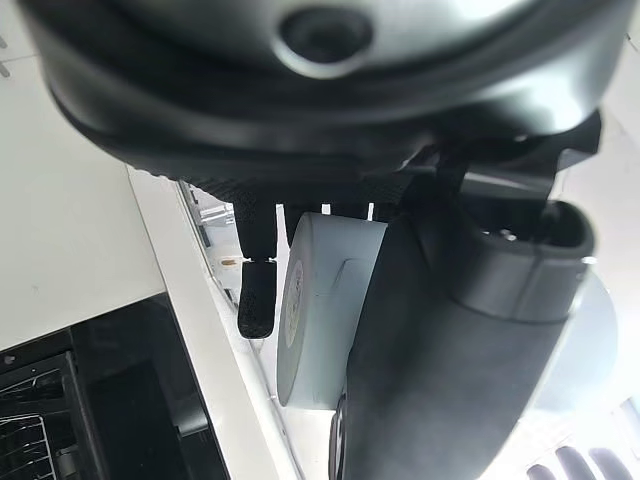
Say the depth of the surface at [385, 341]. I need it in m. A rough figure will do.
0.07 m.
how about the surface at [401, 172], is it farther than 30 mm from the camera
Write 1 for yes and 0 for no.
1
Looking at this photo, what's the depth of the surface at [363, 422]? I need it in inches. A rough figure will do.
3 in.
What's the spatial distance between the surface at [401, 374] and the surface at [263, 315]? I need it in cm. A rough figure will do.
10 cm.
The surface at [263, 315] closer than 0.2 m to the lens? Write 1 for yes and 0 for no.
1
